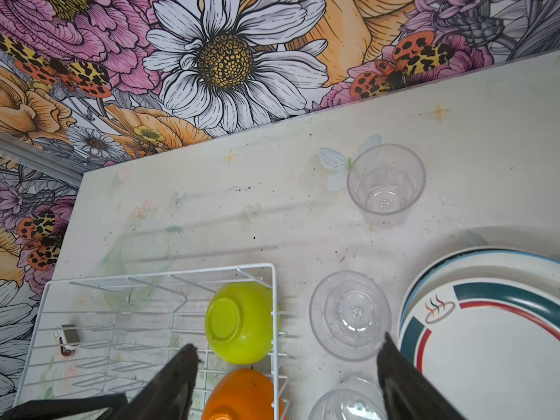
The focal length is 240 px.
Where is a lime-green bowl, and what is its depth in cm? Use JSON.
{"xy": [238, 320], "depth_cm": 29.6}
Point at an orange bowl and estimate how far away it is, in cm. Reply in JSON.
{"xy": [241, 398], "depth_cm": 28.4}
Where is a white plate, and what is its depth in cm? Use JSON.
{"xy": [513, 356], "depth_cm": 23.1}
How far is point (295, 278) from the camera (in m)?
0.370
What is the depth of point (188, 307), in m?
0.429
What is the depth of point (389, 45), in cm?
34.6
